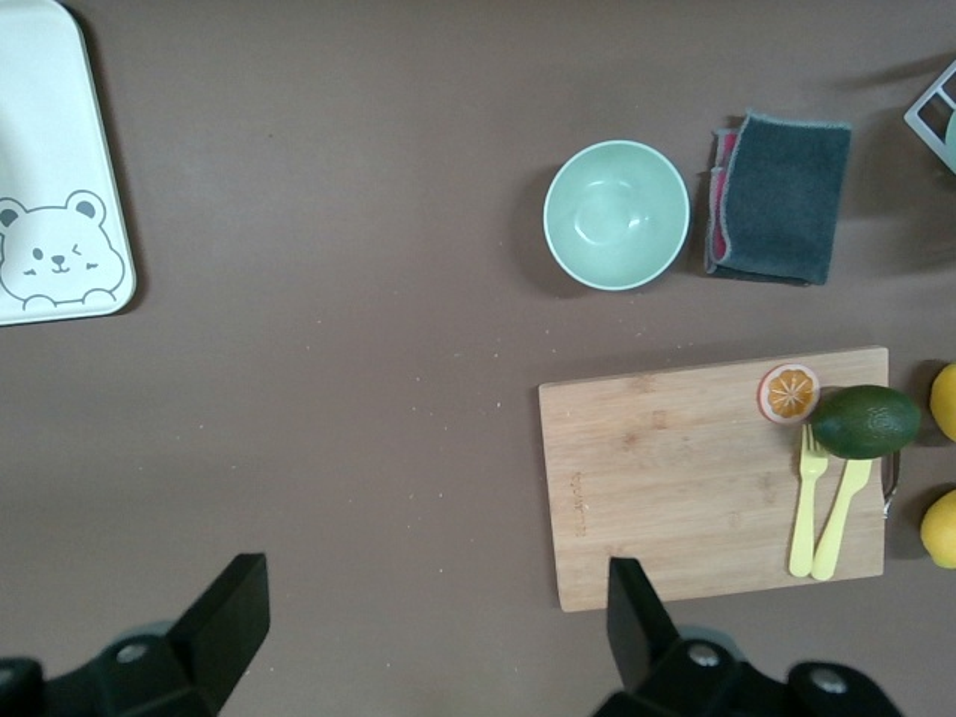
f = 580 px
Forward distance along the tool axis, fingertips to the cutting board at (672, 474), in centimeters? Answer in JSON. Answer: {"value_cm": 38.4}
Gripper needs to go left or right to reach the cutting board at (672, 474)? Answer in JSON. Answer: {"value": "right"}
